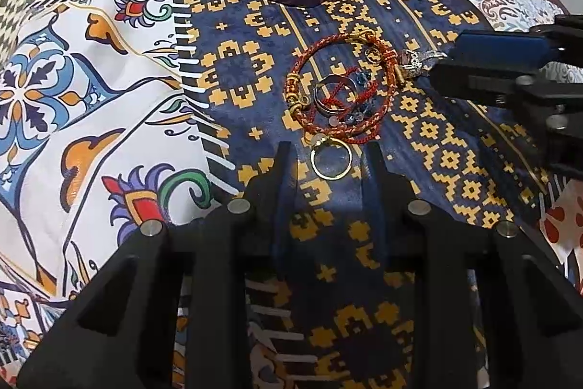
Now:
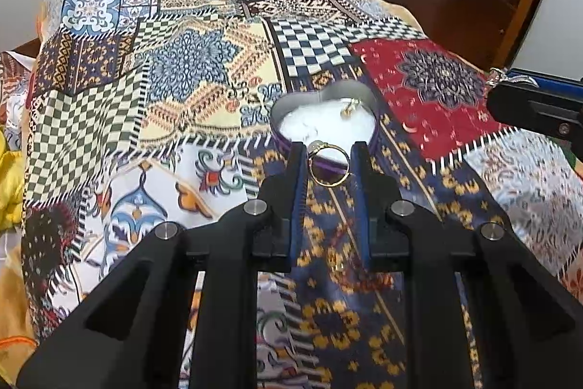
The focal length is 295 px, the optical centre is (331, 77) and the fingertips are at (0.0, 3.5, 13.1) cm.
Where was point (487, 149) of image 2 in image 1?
out of view
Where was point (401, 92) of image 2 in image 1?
out of view
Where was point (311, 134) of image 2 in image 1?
out of view
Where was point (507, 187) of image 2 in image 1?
[512, 25]
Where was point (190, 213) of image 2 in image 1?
[98, 42]
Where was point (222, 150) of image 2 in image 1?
out of view
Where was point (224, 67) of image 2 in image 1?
out of view
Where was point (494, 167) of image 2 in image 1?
[492, 2]
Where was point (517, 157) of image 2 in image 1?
[517, 0]
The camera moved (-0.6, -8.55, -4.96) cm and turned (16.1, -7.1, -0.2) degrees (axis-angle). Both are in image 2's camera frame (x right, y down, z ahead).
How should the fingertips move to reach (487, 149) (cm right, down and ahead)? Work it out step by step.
Same point in image 1: out of view, so can't triangulate
Depth ≈ 25.4 cm
Right of the camera ≈ 15.4 cm
Down from the camera ≈ 7.1 cm
From the fingertips = (right, down, depth) - fingertips = (15.4, 7.1, 25.4) - (0.0, 3.5, 13.1) = (15.4, 3.6, 12.3) cm
Between the fingers? no
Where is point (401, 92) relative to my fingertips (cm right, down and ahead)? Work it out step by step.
Same point in image 1: out of view, so can't triangulate
Depth ≈ 32.3 cm
Right of the camera = (x - centre x) * depth / focal length = (401 - 331) * 32.3 / 295 = 7.7 cm
Down from the camera = (y - centre y) * depth / focal length = (92 - 77) * 32.3 / 295 = 1.6 cm
From the fingertips = (right, down, depth) - fingertips = (7.7, 1.6, 32.3) - (0.0, 3.5, 13.1) = (7.7, -1.9, 19.2) cm
Between the fingers? no
